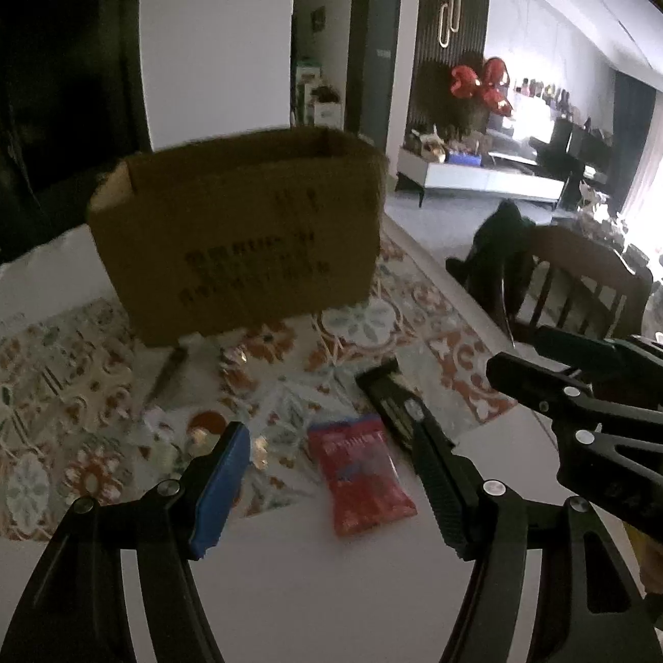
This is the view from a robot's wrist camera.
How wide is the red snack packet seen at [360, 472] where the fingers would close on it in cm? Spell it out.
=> five centimetres
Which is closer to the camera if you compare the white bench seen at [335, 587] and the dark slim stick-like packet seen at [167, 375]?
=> the white bench
